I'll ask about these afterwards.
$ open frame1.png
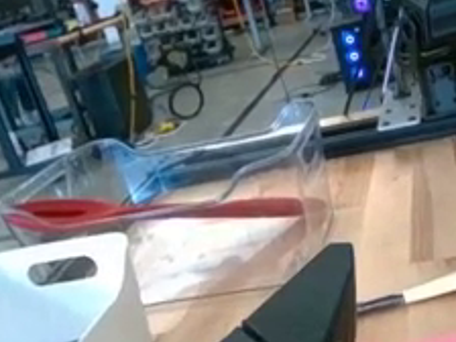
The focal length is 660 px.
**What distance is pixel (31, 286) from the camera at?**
The range from the camera to pixel (31, 286) is 51.0 cm.

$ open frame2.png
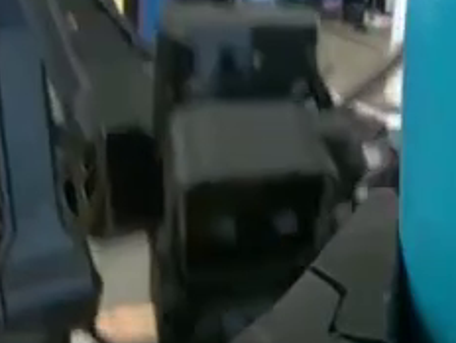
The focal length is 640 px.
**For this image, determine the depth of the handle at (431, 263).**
The range from the camera to the handle at (431, 263) is 7.2 cm.

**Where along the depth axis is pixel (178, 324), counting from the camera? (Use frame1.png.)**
Pixel (178, 324) sits 42.7 cm from the camera.

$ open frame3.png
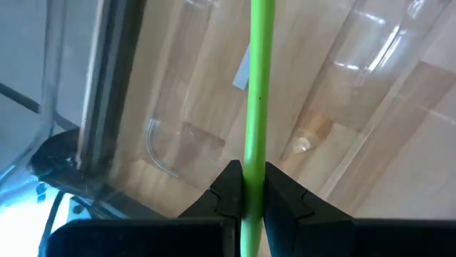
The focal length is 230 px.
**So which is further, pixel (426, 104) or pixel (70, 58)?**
Comparing pixel (70, 58) and pixel (426, 104), the more distant object is pixel (70, 58).

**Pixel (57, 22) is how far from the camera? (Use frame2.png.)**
The depth of pixel (57, 22) is 36.3 cm.

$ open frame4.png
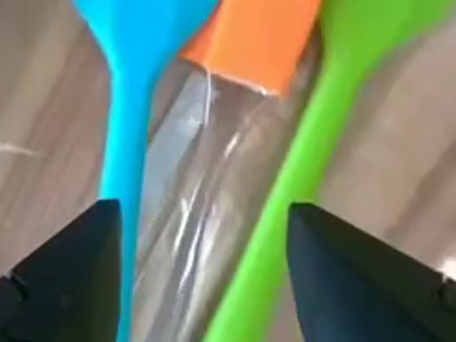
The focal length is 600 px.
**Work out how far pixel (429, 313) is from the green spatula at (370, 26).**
Going straight from pixel (429, 313) to the green spatula at (370, 26) covers 8.9 cm.

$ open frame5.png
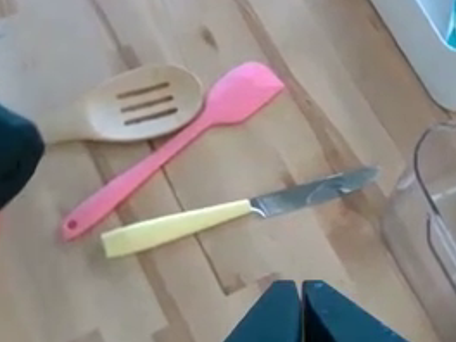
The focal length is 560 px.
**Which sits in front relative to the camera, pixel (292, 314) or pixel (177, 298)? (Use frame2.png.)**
Between pixel (292, 314) and pixel (177, 298), the one that comes first in depth is pixel (292, 314).

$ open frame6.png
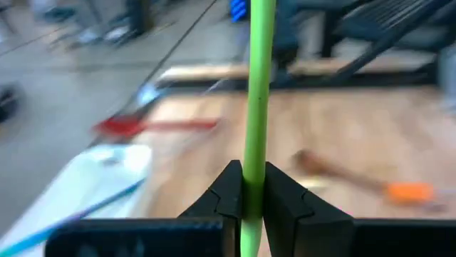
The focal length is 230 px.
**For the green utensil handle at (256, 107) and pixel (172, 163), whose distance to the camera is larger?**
Between the green utensil handle at (256, 107) and pixel (172, 163), the more distant from the lens is pixel (172, 163).

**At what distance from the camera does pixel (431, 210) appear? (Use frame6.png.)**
Pixel (431, 210) appears at a camera distance of 33.8 cm.

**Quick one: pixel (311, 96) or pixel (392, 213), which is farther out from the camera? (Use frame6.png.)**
Given pixel (392, 213) and pixel (311, 96), the farther one from the lens is pixel (311, 96).

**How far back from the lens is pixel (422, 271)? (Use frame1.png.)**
The depth at pixel (422, 271) is 37.9 cm.

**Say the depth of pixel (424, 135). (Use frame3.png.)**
From the lens, pixel (424, 135) is about 14.5 cm away.

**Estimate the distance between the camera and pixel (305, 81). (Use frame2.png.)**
The distance between the lens and pixel (305, 81) is 24.7 cm.

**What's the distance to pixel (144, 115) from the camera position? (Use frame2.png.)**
Pixel (144, 115) sits 33.5 cm from the camera.

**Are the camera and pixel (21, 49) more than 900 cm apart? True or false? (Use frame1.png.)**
False.

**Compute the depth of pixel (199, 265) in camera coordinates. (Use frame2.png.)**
Relative to the camera, pixel (199, 265) sits at a depth of 21.0 cm.

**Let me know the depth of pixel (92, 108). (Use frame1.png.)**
The image puts pixel (92, 108) at a depth of 379.0 cm.

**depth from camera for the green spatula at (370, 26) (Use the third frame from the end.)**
The range from the camera to the green spatula at (370, 26) is 14.4 cm.

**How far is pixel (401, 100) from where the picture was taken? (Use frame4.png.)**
Pixel (401, 100) sits 16.2 cm from the camera.

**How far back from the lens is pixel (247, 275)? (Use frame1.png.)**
The camera's distance to pixel (247, 275) comes out to 44.9 cm.

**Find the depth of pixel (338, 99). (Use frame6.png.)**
In camera coordinates, pixel (338, 99) has a depth of 57.9 cm.

